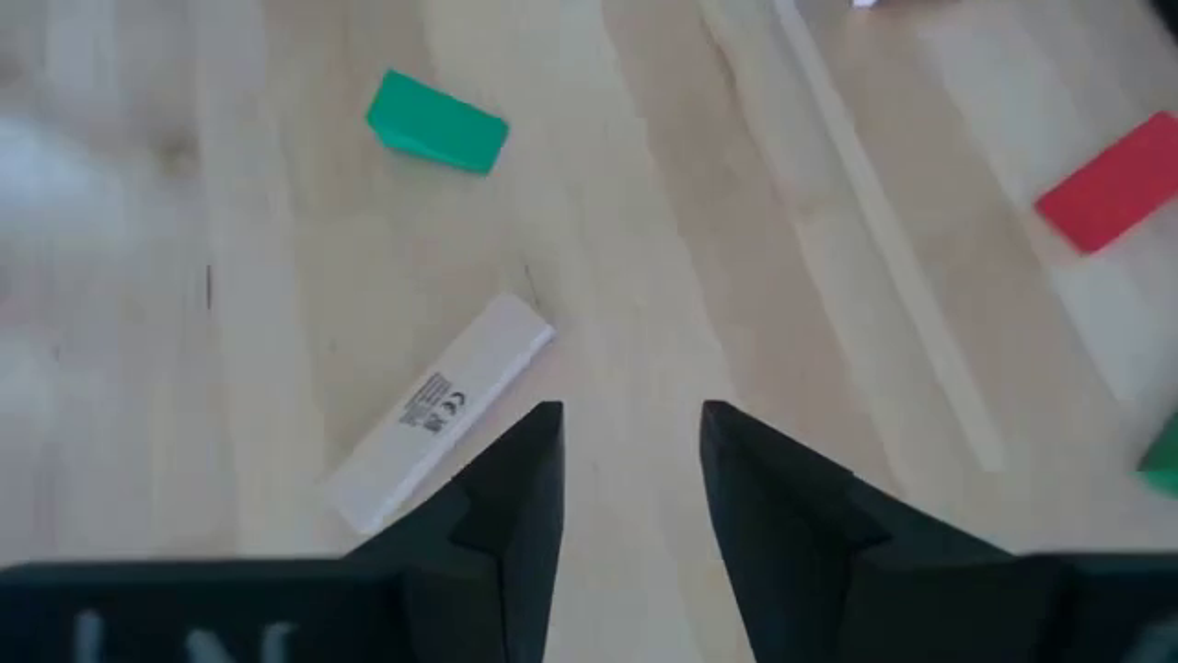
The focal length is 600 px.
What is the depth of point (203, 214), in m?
0.325
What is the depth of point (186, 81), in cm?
35.1
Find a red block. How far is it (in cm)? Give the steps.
Pixel: (1118, 190)
Opposite edges: (1099, 154), (1145, 217)
Apparent span = √((1145 − 1099)² + (217 − 154)²) = 78 px
True span ≈ 3.1 cm
Depth = focal length × true span ÷ apparent span = 600 × 3.1 ÷ 78 = 23.8 cm
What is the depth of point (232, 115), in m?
0.339
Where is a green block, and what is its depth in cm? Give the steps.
Pixel: (427, 126)
Opposite edges: (374, 100), (496, 156)
Apparent span = √((496 − 374)² + (156 − 100)²) = 134 px
True span ≈ 6.5 cm
Depth = focal length × true span ÷ apparent span = 600 × 6.5 ÷ 134 = 29.1 cm
